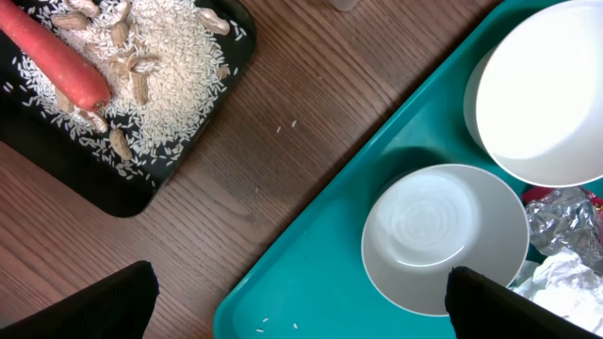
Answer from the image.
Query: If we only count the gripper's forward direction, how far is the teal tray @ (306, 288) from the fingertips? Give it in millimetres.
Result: 138 mm
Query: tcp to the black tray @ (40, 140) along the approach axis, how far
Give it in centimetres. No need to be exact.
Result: 17 cm
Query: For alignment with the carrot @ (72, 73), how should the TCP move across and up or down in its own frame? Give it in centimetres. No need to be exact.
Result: left by 17 cm; up by 4 cm
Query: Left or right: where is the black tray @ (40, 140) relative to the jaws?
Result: left
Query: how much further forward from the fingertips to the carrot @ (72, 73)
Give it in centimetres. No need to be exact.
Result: 16 cm
